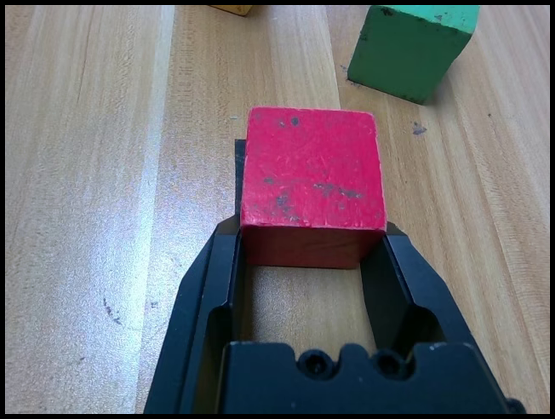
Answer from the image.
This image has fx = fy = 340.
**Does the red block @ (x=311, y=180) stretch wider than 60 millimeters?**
no

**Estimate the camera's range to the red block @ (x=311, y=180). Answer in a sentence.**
Measured from the camera, the red block @ (x=311, y=180) is 97 millimeters away.

